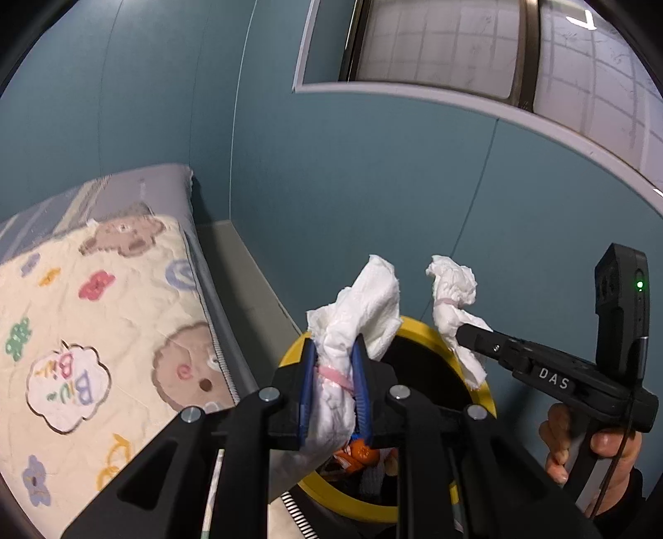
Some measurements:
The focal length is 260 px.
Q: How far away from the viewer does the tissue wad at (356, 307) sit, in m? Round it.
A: approx. 0.12 m
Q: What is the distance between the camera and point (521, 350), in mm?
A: approx. 125 mm
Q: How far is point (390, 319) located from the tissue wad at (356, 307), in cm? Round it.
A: approx. 2 cm
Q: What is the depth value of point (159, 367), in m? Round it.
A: approx. 0.25 m
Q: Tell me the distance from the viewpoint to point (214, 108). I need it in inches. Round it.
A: approx. 45 in
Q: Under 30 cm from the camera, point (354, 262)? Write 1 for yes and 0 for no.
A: 0
